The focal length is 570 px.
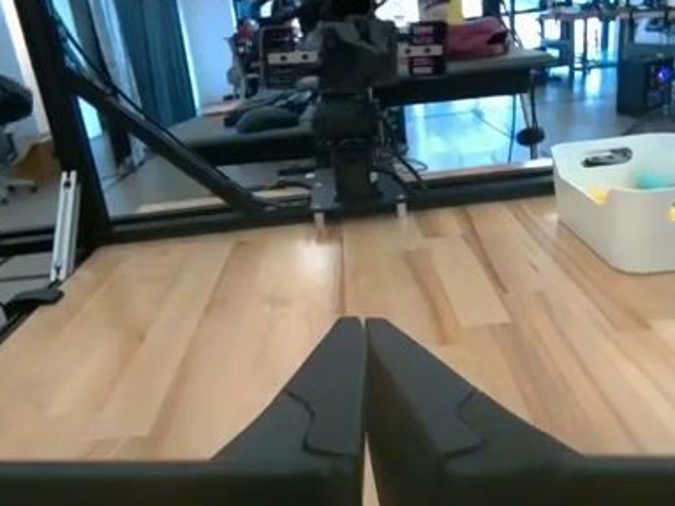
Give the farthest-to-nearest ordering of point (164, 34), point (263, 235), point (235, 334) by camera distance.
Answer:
point (164, 34)
point (263, 235)
point (235, 334)

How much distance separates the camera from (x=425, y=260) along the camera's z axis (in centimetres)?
59.9

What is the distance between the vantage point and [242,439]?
0.062 meters

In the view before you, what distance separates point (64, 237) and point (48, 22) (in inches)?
10.12

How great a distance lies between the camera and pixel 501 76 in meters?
1.021

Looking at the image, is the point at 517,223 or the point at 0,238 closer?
the point at 517,223

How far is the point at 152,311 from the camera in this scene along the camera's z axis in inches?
22.04

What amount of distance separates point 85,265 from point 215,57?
444.9 cm

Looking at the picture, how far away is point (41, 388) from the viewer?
0.451 meters

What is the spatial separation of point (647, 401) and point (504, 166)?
1.691 ft

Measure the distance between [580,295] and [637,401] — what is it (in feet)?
0.469

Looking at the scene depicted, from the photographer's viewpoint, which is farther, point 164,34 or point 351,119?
point 164,34

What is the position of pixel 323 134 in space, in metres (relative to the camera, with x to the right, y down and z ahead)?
(-0.019, -0.149, 0.721)

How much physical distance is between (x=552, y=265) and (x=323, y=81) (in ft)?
0.924

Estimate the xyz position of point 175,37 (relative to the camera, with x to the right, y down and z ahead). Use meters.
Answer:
(-1.372, -1.817, 4.737)

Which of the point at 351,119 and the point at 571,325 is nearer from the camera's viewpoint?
the point at 571,325

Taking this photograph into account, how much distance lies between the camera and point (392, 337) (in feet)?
0.313

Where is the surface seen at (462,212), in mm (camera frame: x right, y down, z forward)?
(156, -51, 726)

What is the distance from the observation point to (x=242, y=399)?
411 millimetres

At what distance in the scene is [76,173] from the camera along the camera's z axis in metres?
0.717

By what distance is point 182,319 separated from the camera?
536mm

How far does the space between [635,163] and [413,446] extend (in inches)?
26.81

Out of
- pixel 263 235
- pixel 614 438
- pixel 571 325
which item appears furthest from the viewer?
pixel 263 235
